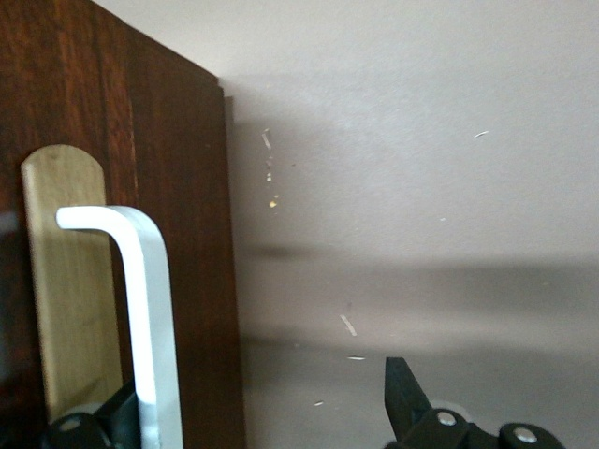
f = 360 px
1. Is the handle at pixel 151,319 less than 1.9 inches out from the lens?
no
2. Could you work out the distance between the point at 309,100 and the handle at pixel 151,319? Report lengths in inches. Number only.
7.2
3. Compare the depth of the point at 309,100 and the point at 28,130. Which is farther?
point at 309,100
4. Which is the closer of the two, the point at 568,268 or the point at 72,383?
point at 72,383
